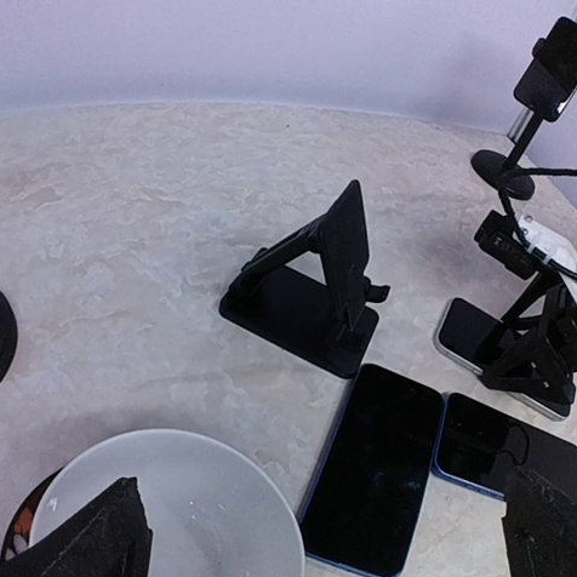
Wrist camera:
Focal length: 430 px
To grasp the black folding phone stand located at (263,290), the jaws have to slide left.
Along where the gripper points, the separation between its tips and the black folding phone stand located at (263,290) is 23.9cm.
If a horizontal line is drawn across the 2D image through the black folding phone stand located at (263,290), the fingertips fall below it.
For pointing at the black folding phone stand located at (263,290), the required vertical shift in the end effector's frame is down.
